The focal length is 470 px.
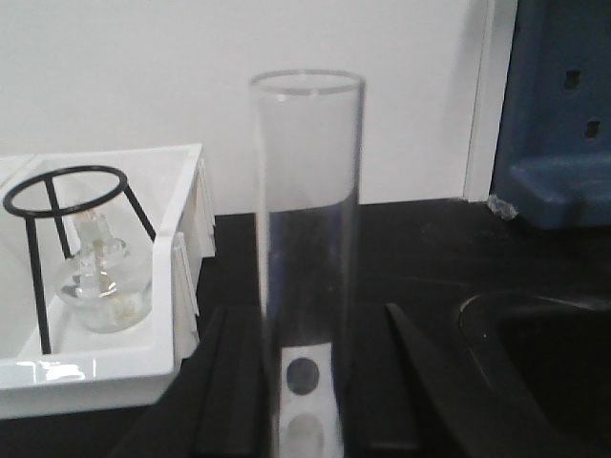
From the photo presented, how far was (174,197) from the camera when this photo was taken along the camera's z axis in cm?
36.0

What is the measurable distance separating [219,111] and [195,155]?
0.10 meters

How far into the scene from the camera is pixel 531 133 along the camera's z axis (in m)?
0.52

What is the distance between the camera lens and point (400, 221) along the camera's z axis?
0.54 m

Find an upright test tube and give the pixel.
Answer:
[307,191]

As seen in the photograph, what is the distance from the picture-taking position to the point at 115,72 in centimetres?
48.9

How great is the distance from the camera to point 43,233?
41.7 centimetres

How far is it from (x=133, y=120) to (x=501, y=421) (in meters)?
0.52

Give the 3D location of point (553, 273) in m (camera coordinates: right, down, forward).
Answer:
(0.224, 0.050, 0.446)

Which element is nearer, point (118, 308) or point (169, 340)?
point (169, 340)

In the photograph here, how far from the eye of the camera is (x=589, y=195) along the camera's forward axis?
47.5cm

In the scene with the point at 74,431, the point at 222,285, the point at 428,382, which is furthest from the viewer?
the point at 222,285

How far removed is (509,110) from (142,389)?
44.5cm

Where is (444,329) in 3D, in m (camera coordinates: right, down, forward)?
(0.108, 0.090, 0.388)

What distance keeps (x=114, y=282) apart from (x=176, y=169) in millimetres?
135

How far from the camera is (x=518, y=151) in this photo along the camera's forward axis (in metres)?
0.53

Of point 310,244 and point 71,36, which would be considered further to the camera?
point 71,36

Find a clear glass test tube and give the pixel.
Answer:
(305,239)

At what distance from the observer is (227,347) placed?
9.3 centimetres
